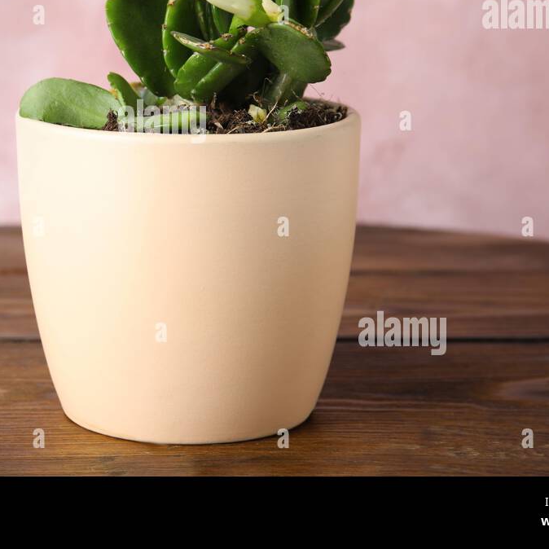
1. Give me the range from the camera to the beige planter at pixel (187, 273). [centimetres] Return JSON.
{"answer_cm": 59.9}
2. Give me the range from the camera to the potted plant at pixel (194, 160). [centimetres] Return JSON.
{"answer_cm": 59.0}
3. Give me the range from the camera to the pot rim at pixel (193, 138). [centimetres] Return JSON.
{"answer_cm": 59.0}
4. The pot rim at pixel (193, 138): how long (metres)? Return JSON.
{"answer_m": 0.117}
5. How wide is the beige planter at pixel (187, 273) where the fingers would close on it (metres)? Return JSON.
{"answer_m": 0.112}
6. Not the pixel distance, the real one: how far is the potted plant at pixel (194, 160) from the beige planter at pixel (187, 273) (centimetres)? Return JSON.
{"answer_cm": 4.0}
